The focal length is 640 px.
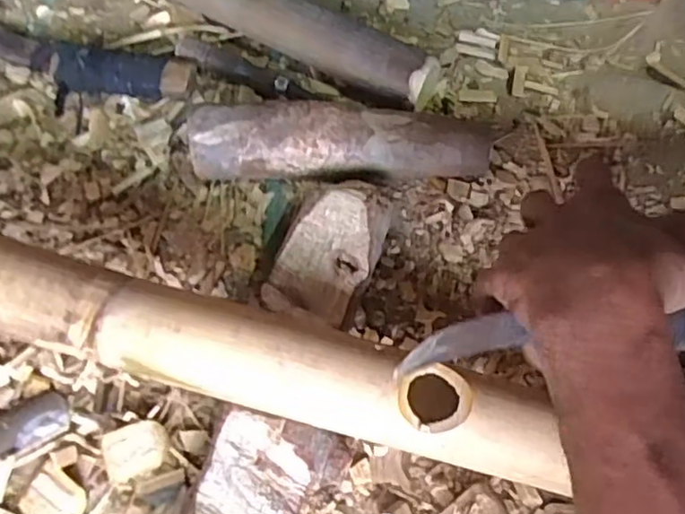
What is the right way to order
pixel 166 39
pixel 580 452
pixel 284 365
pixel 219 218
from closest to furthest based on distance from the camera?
pixel 580 452, pixel 284 365, pixel 219 218, pixel 166 39

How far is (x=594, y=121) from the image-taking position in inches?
23.77

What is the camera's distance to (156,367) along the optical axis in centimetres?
41.7

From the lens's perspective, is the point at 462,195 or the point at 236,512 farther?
the point at 462,195

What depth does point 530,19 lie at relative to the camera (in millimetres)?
647

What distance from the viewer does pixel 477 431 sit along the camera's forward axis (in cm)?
40.9

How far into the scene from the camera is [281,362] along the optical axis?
0.414 metres

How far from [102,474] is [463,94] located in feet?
1.460

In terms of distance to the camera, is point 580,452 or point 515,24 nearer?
point 580,452

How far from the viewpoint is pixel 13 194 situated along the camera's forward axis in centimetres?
57.1

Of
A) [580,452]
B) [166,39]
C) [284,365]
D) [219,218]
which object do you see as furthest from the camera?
[166,39]

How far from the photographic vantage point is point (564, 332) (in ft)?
0.882

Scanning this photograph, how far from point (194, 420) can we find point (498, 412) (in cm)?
22.9

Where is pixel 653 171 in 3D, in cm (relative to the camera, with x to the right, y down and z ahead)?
(29.0, -7.9, 57.7)

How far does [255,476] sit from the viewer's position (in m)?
0.440

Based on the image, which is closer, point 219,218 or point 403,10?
point 219,218

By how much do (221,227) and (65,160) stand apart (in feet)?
0.504

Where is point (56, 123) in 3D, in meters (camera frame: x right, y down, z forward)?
(-0.257, -0.121, 0.601)

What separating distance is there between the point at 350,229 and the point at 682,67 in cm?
39.4

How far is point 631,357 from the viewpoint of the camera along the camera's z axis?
25.2cm

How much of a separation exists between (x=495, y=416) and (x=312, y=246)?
189 millimetres

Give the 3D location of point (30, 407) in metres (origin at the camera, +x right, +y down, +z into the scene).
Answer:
(-0.228, 0.110, 0.494)

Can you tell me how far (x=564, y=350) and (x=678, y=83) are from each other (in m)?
0.473
